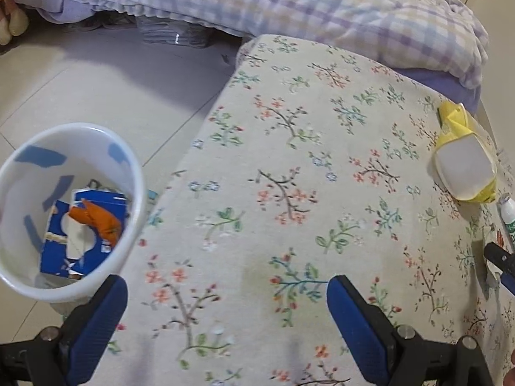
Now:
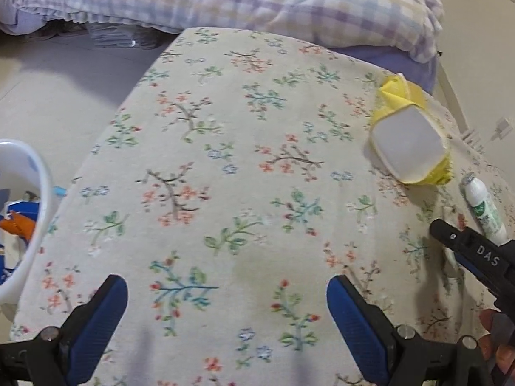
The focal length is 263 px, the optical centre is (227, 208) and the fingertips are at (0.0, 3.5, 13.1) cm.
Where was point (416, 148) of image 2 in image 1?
[470, 170]
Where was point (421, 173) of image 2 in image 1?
[472, 192]
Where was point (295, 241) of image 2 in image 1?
[383, 244]
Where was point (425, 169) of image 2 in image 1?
[476, 189]
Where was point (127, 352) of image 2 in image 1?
[245, 344]
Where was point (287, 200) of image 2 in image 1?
[376, 208]
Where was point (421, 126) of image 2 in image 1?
[476, 152]
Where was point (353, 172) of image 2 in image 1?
[421, 187]
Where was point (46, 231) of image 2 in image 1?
[146, 223]
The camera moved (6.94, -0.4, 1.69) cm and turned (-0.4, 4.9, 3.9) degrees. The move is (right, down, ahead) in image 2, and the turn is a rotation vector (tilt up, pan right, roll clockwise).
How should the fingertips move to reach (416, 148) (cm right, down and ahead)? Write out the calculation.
Match in image 1: (470, 170)
Lens distortion: too large to triangulate
Depth by eye ≈ 20.0 cm
Right of the camera ≈ 18.3 cm
Down from the camera ≈ -5.8 cm
Offset = (right, down, depth) − fingertips = (18.3, -5.8, 20.0) − (0.0, 3.5, 13.1) = (18.3, -9.3, 6.9) cm
Is that point where the fingertips would close? no
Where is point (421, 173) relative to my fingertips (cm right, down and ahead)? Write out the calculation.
Match in image 1: (472, 192)
Lens distortion: too large to triangulate
Depth by eye ≈ 20.7 cm
Right of the camera ≈ 19.4 cm
Down from the camera ≈ -3.5 cm
Offset = (right, down, depth) − fingertips = (19.4, -3.5, 20.7) − (0.0, 3.5, 13.1) = (19.4, -7.0, 7.6) cm
Is that point where the fingertips would close? no
